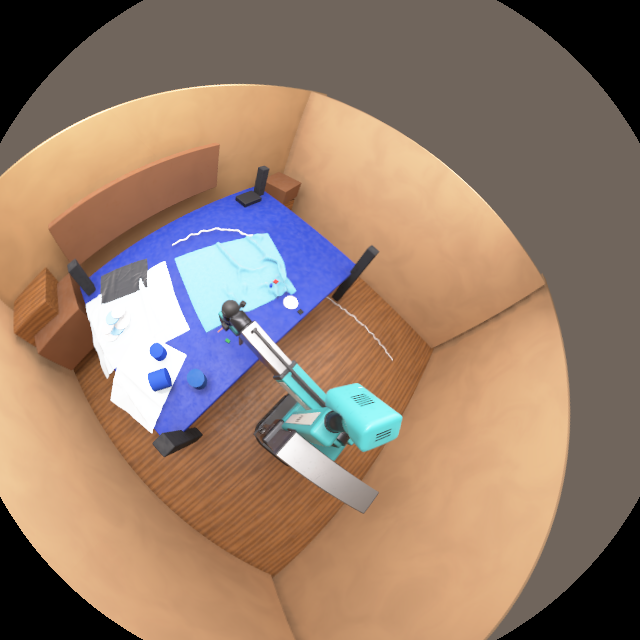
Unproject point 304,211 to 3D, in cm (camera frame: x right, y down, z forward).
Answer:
(-21.1, -147.4, 274.3)

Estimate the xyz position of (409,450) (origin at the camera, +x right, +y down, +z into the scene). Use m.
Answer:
(0.810, 1.182, 1.640)

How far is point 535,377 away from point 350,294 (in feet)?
7.189

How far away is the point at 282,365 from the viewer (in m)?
0.839

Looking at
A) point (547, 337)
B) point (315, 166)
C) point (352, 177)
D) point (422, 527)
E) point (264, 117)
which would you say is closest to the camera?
point (422, 527)

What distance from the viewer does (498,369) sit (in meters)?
1.405

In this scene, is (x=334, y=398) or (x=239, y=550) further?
(x=239, y=550)

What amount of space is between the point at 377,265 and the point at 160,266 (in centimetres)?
230.2

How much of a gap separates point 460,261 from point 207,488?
3.188 meters

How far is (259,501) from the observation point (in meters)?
1.417

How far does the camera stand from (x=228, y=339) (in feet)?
3.963

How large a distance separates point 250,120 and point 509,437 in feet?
10.654

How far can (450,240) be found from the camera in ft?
5.962

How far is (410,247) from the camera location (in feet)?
7.105

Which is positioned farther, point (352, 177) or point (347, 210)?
point (347, 210)

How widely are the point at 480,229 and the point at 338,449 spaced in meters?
2.117

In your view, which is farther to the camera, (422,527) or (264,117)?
(264,117)

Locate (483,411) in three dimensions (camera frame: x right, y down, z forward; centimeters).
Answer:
(124.1, 69.5, 124.9)

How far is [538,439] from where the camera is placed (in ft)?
2.156

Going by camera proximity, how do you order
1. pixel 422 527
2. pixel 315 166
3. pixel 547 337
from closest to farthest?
pixel 422 527
pixel 547 337
pixel 315 166

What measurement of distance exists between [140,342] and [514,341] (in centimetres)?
282.6

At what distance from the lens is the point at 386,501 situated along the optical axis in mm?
1285

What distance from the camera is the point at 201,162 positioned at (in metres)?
1.277
